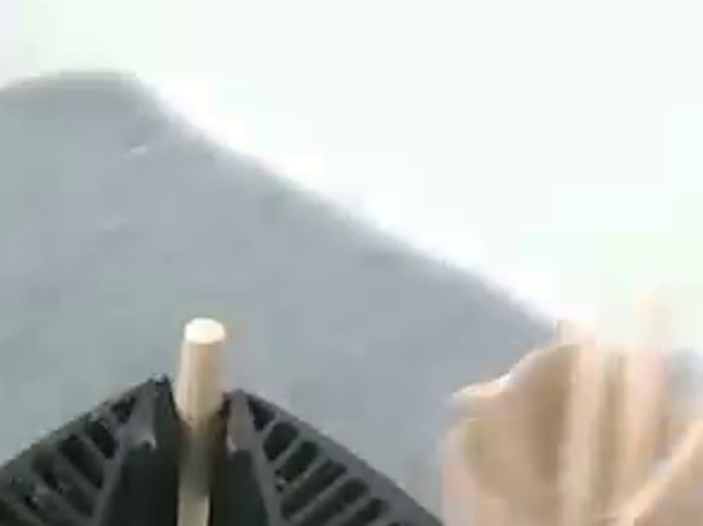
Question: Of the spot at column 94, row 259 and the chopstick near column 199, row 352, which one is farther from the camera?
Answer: spot at column 94, row 259

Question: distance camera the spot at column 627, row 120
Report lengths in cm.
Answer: 52.9

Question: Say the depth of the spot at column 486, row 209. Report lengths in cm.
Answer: 59.5

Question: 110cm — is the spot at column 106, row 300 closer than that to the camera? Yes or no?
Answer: yes

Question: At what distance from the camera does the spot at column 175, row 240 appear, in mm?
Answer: 600

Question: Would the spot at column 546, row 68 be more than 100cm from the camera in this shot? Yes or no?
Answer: no

